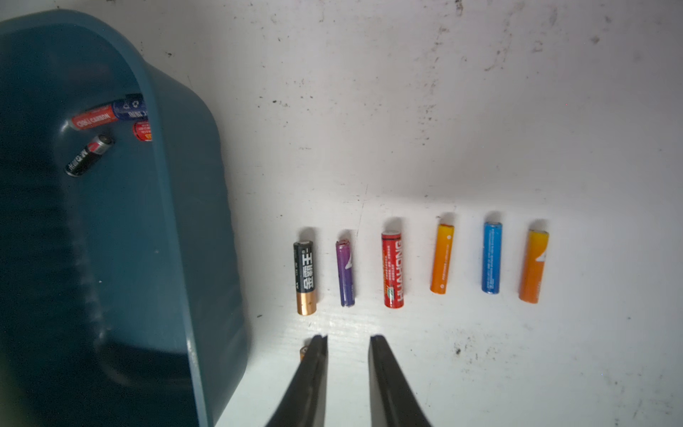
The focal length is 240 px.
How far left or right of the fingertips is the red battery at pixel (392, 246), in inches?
1.2 inches to the right or so.

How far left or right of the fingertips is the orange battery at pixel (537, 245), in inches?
4.7 inches to the right or so.

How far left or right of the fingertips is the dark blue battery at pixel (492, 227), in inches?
3.6 inches to the right or so.

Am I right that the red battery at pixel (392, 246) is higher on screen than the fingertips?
Yes.

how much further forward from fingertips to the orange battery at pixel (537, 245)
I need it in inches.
Around 2.4 inches to go.

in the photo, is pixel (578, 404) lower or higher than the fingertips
In the photo, pixel (578, 404) appears lower than the fingertips.

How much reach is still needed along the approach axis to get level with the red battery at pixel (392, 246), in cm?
Still 6.6 centimetres.

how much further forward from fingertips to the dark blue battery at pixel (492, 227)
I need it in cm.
6.8 centimetres in the pointing direction.

